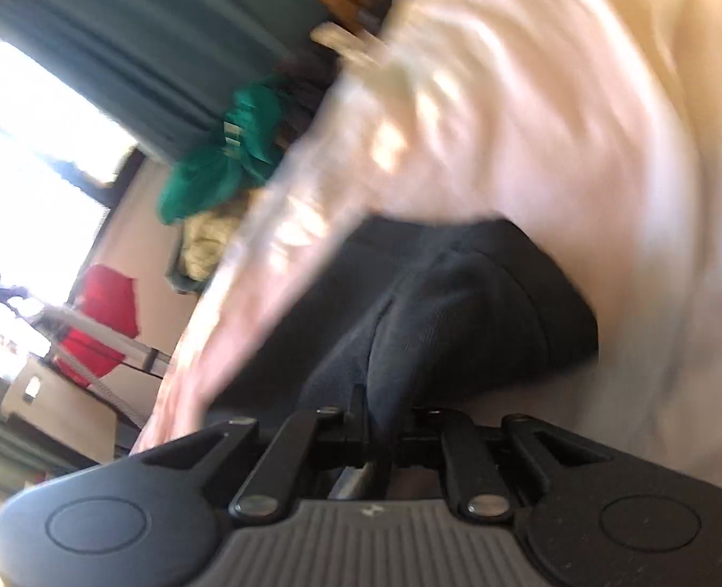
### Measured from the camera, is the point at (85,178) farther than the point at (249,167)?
Yes.

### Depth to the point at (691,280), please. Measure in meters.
0.110

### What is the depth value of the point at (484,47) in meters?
0.286

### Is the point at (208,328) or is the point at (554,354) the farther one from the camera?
point at (208,328)

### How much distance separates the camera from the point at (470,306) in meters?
0.101

